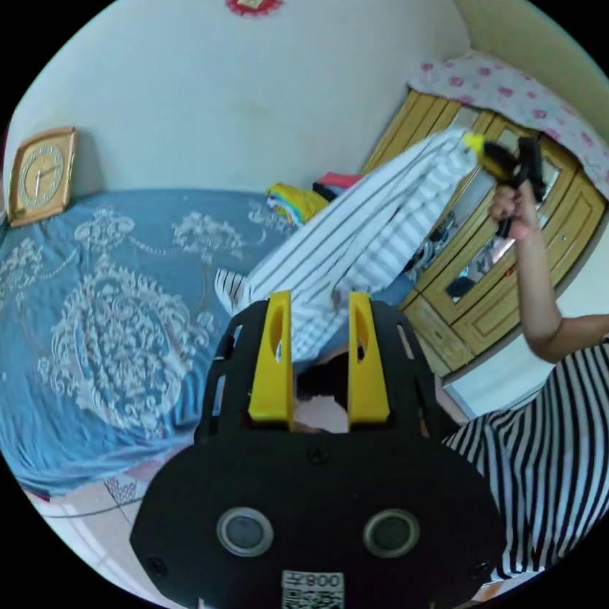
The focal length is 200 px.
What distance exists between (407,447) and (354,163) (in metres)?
2.054

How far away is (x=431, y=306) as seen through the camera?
5.174ft

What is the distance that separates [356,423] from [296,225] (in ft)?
3.821

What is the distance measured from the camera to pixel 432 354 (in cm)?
167.5

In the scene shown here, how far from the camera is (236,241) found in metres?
0.821

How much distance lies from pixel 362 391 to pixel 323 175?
5.972ft

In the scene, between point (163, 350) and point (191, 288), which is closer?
point (163, 350)

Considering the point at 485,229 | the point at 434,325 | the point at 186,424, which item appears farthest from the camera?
the point at 434,325

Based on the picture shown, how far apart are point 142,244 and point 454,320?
2.055 m

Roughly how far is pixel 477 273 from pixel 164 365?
6.175ft

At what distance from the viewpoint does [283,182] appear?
4.470 ft

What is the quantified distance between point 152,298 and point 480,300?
1941 mm

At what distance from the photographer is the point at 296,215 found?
1089 millimetres

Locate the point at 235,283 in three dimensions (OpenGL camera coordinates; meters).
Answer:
(-0.224, 0.068, -0.639)

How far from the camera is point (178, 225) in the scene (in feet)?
2.373

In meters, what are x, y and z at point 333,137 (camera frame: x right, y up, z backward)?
(0.202, 1.265, -1.230)

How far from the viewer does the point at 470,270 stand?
1.253m

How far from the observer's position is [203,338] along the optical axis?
1.617ft

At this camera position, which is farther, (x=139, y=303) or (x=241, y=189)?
(x=241, y=189)

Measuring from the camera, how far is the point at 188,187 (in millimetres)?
961

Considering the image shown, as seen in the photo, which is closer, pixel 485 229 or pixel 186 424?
pixel 186 424

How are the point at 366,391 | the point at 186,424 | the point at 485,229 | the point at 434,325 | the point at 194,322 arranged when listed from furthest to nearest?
the point at 434,325 > the point at 485,229 > the point at 194,322 > the point at 186,424 > the point at 366,391

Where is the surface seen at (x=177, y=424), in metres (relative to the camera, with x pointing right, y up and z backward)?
(-0.266, -0.247, -0.334)
